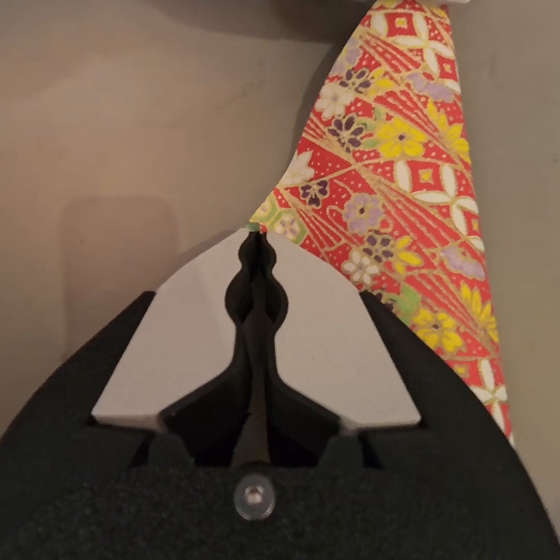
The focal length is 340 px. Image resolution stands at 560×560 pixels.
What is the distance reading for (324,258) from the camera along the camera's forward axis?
129 mm

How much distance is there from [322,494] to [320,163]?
108 mm

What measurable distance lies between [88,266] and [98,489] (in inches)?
4.63

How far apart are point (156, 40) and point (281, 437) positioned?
0.183 meters

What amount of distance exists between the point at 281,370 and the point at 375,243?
6.5 centimetres

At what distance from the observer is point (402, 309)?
0.116 meters

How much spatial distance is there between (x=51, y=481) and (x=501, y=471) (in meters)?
0.074

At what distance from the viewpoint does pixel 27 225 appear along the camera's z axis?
0.144m

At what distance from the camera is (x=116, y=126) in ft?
0.472

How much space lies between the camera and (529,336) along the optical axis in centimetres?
14.7

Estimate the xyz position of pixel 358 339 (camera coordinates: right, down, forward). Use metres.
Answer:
(0.018, 0.014, 0.082)

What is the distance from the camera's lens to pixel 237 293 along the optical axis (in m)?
0.097

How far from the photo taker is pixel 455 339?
0.110 metres

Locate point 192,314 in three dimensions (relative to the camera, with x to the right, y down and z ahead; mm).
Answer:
(-22, 8, 85)

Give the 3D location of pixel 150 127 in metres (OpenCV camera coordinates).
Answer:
(-0.058, -0.069, 0.144)

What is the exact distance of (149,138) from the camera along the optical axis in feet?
0.473

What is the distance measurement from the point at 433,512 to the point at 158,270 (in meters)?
0.126

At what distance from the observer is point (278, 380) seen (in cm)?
7.2
